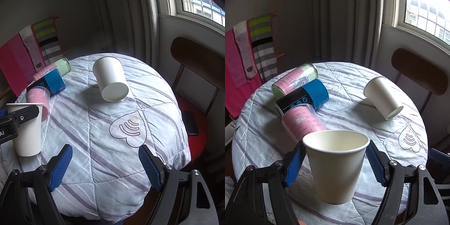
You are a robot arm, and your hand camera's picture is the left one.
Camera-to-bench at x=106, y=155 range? around 145 millimetres
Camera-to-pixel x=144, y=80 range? around 254 millimetres
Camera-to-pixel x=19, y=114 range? around 92 millimetres
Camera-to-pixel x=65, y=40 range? around 993 millimetres
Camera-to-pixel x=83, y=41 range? around 1115 millimetres
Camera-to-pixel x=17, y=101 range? around 301 millimetres
